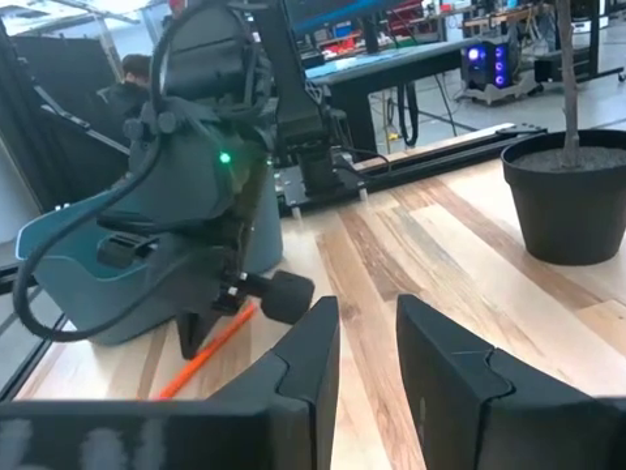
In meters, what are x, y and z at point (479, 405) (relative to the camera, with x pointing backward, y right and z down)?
(-0.062, 0.025, 0.025)

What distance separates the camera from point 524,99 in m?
4.43

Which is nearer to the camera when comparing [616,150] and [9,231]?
[616,150]

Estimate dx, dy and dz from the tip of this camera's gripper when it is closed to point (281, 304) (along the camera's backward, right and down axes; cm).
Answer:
(-24.1, -4.0, 3.8)

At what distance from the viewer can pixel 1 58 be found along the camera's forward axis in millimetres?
537

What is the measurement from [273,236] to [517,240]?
27.3 cm

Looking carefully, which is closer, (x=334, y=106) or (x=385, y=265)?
(x=385, y=265)

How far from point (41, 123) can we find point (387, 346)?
0.54 m

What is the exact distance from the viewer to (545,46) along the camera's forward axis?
15.210ft

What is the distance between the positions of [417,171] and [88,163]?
0.49m

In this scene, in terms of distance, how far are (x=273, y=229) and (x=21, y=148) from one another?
1.213 feet

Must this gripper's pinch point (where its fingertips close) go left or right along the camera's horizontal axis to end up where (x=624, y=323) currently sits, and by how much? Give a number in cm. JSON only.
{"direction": "right", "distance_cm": 22.1}

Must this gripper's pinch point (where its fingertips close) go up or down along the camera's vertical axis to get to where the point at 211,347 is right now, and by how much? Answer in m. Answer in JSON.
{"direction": "down", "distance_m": 0.089}

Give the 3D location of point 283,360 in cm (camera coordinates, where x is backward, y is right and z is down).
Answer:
(-7.0, -0.5, 2.1)

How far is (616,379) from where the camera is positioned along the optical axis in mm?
268

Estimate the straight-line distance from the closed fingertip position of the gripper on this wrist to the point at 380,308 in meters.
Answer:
0.30

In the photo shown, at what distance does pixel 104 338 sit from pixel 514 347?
39.0cm

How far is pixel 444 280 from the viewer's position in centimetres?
41.5

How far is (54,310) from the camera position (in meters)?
0.56

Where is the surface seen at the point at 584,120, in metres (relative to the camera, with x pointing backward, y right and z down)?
(-3.386, 2.240, -0.940)

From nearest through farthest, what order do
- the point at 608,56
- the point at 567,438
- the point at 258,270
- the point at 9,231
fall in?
the point at 567,438
the point at 258,270
the point at 9,231
the point at 608,56

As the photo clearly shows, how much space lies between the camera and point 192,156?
259mm

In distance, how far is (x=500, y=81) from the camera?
4492 millimetres

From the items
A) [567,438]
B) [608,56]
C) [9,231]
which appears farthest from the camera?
[608,56]

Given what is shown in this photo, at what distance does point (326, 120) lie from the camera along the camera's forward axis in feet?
1.98

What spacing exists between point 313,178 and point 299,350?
597mm

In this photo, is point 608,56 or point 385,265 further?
point 608,56
